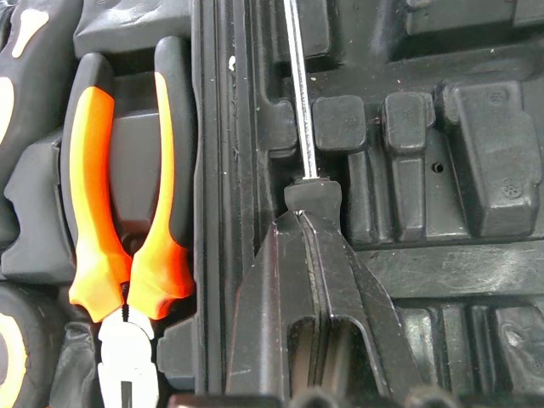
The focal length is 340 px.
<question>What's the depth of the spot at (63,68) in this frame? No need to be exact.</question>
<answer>13 centimetres</answer>
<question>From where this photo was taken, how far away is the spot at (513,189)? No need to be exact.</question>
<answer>10 centimetres</answer>
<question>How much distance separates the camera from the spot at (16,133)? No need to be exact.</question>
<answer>13 centimetres</answer>
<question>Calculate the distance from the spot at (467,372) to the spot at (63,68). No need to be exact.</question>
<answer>18 centimetres</answer>
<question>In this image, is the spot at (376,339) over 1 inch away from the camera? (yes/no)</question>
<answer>Yes</answer>
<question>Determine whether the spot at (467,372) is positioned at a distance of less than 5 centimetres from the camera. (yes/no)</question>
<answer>No</answer>
